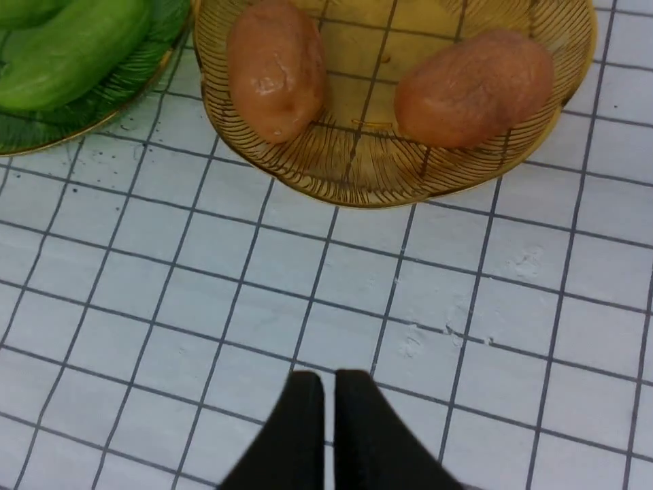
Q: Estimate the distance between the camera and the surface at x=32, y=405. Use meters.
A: The surface at x=32, y=405 sits about 0.391 metres away.
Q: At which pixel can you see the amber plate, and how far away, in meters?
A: x=360, y=177, 0.412 metres
